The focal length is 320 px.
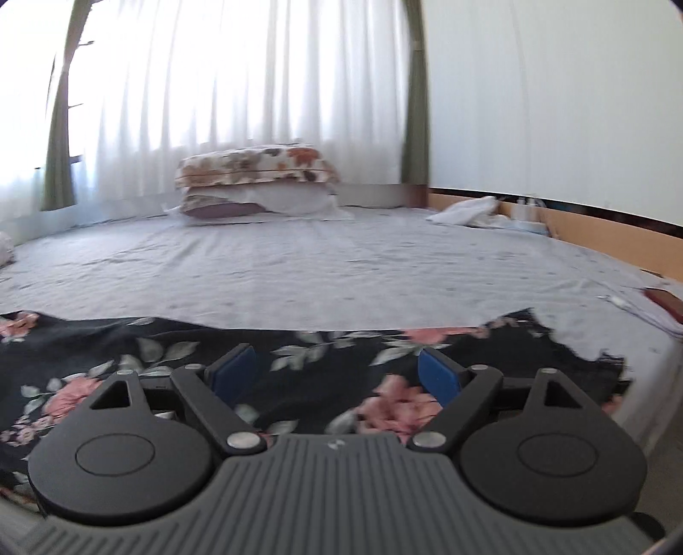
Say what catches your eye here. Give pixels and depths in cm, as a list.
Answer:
- grey bedsheet [342,265]: 64.8 cm
- stacked floral pillows [256,179]: 126.8 cm

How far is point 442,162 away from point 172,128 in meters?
1.529

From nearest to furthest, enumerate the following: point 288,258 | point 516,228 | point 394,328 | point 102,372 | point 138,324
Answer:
point 102,372
point 138,324
point 394,328
point 288,258
point 516,228

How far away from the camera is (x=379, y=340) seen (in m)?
0.314

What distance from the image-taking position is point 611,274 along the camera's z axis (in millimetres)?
534

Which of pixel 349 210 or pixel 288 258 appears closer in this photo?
pixel 288 258

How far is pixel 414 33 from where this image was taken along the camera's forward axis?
5.313ft

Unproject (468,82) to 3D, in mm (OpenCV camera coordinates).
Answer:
(635, -931, 1265)

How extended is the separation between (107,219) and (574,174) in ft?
7.502

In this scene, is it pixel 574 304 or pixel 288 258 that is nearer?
pixel 574 304

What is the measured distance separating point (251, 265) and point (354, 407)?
469 millimetres

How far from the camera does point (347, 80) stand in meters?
1.661

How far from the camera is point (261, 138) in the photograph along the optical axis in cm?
162.8

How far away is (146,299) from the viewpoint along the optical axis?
1.449 ft

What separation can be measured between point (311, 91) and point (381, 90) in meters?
0.442

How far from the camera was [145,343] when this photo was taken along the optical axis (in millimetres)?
271

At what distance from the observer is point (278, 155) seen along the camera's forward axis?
1.273m

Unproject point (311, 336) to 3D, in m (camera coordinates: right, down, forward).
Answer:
(-0.028, 0.066, 0.327)
